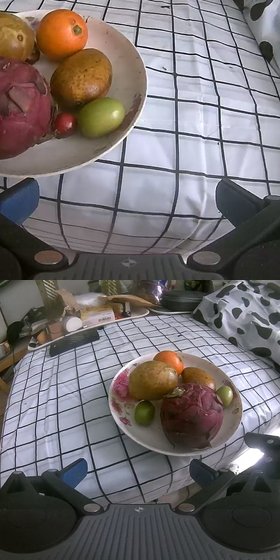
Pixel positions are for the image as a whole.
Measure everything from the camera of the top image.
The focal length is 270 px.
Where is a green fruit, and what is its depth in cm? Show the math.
Location: (101, 116)
Endpoints: (76, 127), (123, 107)
Span in pixels = √((123 - 76)² + (127 - 107)²) = 51 px
Actual span ≈ 4.0 cm
Depth = focal length × actual span / span in pixels = 270 × 4.0 / 51 = 21.2 cm
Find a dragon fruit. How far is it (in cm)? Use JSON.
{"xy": [2, 106], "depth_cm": 15.4}
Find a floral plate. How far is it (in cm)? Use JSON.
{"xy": [132, 67], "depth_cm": 25.2}
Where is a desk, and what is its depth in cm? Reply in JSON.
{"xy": [204, 95], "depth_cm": 27.4}
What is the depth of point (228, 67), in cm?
31.3
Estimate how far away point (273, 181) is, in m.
0.227
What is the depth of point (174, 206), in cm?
20.9
